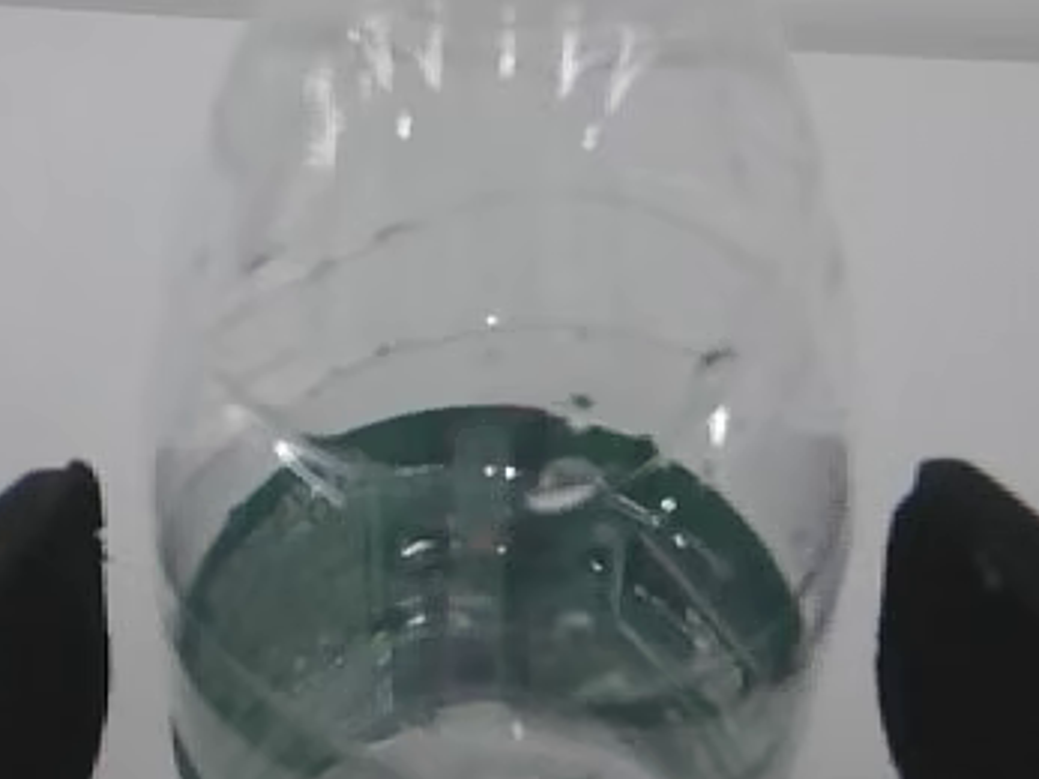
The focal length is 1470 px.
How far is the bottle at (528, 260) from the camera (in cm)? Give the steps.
Physical span: about 14.1 cm
Endpoints: (193, 260), (836, 260)
Span in pixels = 836 - 193 = 643 px
Distance from the camera = focal length * physical span / span in pixels = 1470 * 14.1 / 643 = 32.2 cm
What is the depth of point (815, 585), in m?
0.24
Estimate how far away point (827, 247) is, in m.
0.33
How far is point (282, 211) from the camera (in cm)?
33.7
